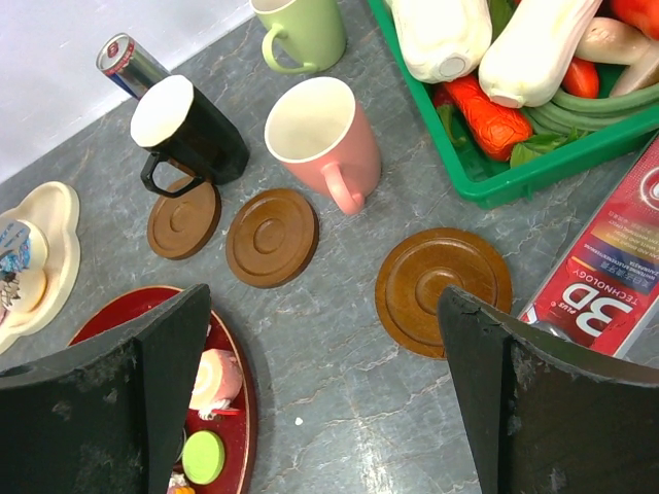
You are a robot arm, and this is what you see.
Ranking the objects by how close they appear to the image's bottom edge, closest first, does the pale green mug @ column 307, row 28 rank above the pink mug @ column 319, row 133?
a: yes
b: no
b
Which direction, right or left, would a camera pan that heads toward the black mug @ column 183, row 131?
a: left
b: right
a
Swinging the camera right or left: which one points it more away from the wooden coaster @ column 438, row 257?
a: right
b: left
b
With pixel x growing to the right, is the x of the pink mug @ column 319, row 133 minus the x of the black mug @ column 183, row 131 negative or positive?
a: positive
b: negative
a
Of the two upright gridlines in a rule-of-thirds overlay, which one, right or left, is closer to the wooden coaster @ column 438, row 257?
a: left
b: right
b
